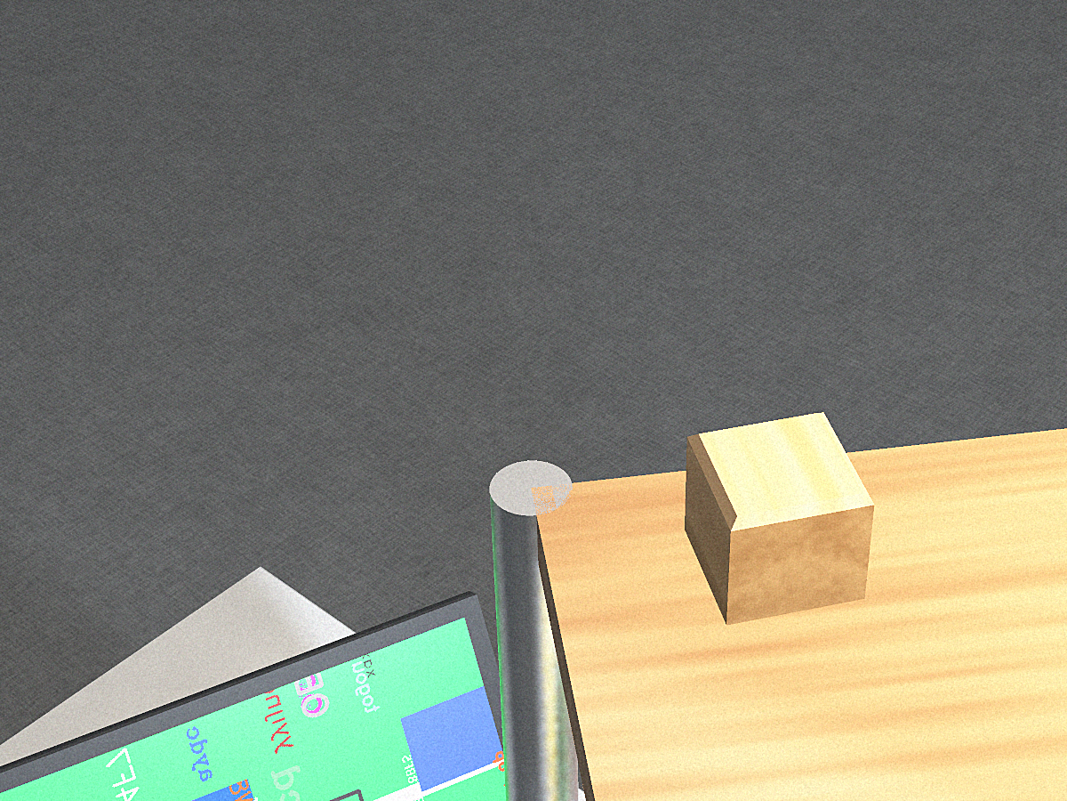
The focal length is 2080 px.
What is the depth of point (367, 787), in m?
0.94
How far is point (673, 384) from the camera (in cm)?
241.6
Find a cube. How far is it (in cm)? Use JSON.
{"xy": [777, 517], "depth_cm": 31.9}
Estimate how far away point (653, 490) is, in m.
0.36
